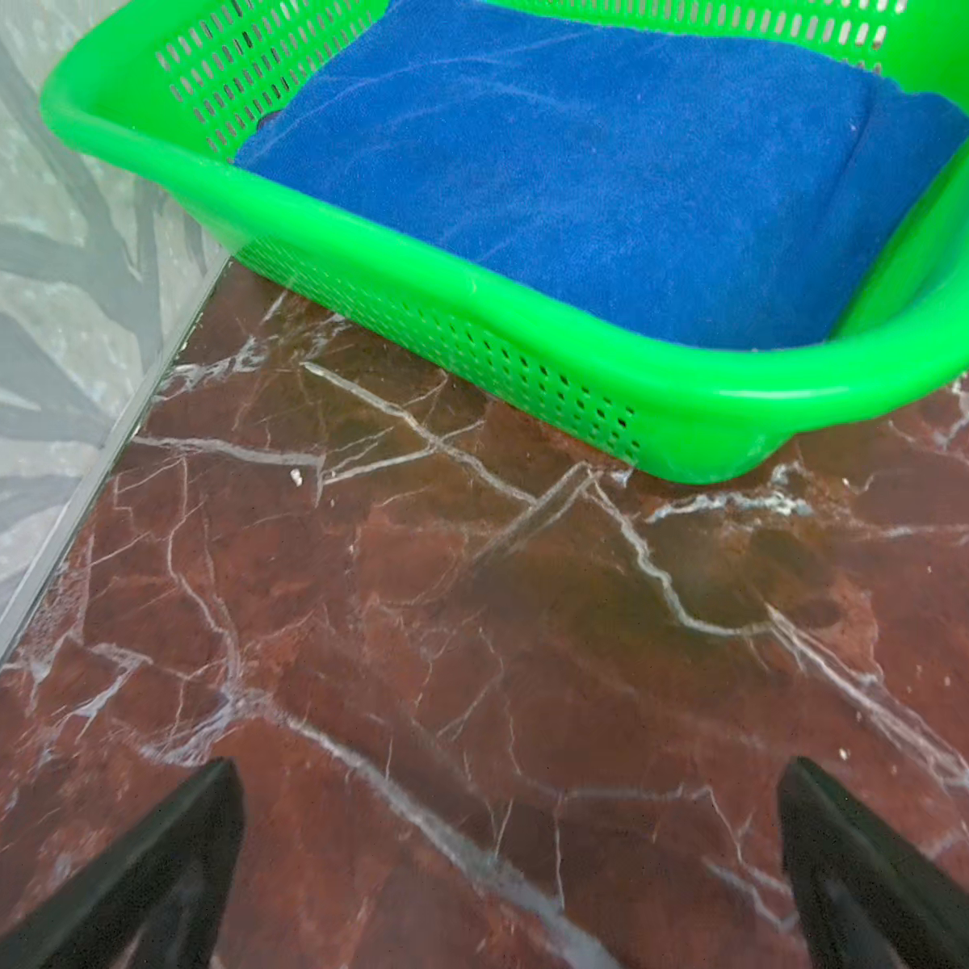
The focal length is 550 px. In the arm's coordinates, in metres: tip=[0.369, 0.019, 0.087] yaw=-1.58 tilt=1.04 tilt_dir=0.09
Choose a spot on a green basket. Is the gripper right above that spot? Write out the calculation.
Green basket: at (476, 288)
Going straight down, the gripper lands at: (549, 819)
Error right in the picture ≈ -0.003 m
Error up in the picture ≈ 0.095 m
Picture right, in the arm's axes = (cos(yaw), sin(yaw)) = (cos(-1.58), sin(-1.58)) = (-0.009, -1.000)
Picture up, in the arm's axes = (-sin(yaw), cos(yaw)) = (1.000, -0.009)
Move = error right * picture right + error up * picture up = -0.003 * (-0.009, -1.000) + 0.095 * (1.000, -0.009) = (0.095, 0.002) m
New position = tip + move = (0.369, 0.019) + (0.095, 0.002) = (0.464, 0.021) m
Distance to move = sqrt(0.095^2 + 0.002^2) = 0.095 m
Lined up (within 0.02 m)? 0.095 >= 0.02, so no
